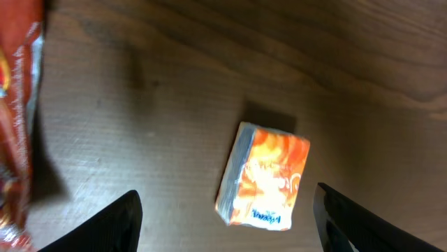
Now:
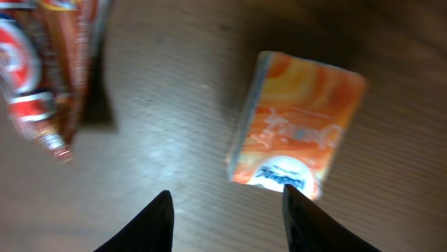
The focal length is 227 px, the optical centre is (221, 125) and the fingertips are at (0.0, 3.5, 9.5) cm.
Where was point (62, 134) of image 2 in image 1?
[15, 222]
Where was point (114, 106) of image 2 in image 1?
[62, 175]
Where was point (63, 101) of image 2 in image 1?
[10, 188]
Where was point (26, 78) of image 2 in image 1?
out of view
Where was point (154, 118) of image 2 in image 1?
[107, 175]
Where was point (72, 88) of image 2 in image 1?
[16, 172]
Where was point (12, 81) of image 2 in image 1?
out of view
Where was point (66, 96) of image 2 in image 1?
[12, 182]
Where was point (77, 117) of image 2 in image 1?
[27, 199]
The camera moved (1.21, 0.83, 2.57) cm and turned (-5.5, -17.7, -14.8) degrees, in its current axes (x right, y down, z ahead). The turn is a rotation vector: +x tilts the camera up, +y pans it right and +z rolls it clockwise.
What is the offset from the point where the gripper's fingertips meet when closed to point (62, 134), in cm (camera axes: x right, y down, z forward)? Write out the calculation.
In image 1: (15, 222)
Lens distortion: small
Corrected for the turn = (15, 222) rotated by (5.5, 17.7, 14.8) degrees = (109, 146)
Shift in x = 109 - 62 = 47 px
Pixels from centre = 109 - 221 = -112 px
Depth = (focal length * move right - pixels from centre * move ahead) / shift = (227 * 1.21 - (-112) * 2.57) / 47 = (274.67 - (-287.84)) / 47 = 562.51 / 47 = 12.0 cm
Right of the camera = (x - centre x) * depth / focal length = (62 - 221) * 12.0 / 227 = -8.4 cm
Down from the camera = (y - centre y) * depth / focal length = (134 - 125) * 12.0 / 227 = 0.5 cm
From the fingertips = (right, down, depth) - fingertips = (-8.4, 0.5, 12.0) - (0.0, 3.5, 9.5) = (-8.4, -3.0, 2.5) cm
Is that point where the fingertips would close? no
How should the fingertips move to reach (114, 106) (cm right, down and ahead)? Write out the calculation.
In image 1: (62, 175)
Lens distortion: small
Corrected for the turn = (62, 175) rotated by (5.5, 17.7, 14.8) degrees = (147, 120)
Shift in x = 147 - 114 = 33 px
Pixels from centre = 147 - 221 = -74 px
Depth = (focal length * move right - pixels from centre * move ahead) / shift = (227 * 1.21 - (-74) * 2.57) / 33 = (274.67 - (-190.18)) / 33 = 464.85 / 33 = 14.1 cm
Right of the camera = (x - centre x) * depth / focal length = (114 - 221) * 14.1 / 227 = -6.6 cm
Down from the camera = (y - centre y) * depth / focal length = (106 - 125) * 14.1 / 227 = -1.2 cm
From the fingertips = (right, down, depth) - fingertips = (-6.6, -1.2, 14.1) - (0.0, 3.5, 9.5) = (-6.6, -4.7, 4.6) cm
Is that point where the fingertips would close? no
